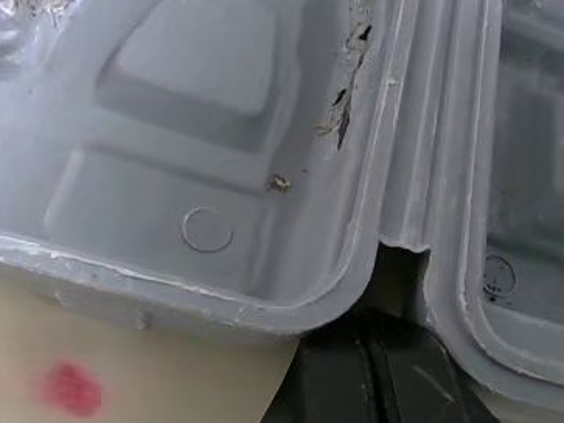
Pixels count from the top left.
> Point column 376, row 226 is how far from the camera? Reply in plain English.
Point column 376, row 226 sits 82 mm from the camera.
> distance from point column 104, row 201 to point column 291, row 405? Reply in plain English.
Taking depth into account, point column 104, row 201 and point column 291, row 405 are 50 mm apart.
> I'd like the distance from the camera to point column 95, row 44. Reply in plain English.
The camera is separated from point column 95, row 44 by 114 mm.
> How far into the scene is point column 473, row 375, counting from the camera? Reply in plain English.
The z-distance from the camera to point column 473, row 375 is 75 mm.
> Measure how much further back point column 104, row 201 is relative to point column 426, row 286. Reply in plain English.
Along the depth axis, point column 104, row 201 lies beyond point column 426, row 286 by 23 mm.
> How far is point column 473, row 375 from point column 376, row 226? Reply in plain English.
The real-world distance between point column 473, row 375 and point column 376, row 226 is approximately 23 mm.
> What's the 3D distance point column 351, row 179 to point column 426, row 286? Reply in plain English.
In the real scene, point column 351, row 179 and point column 426, row 286 are separated by 19 mm, point to point.
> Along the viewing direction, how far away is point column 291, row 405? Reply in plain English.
From the viewpoint of this photo, point column 291, row 405 is 69 mm away.
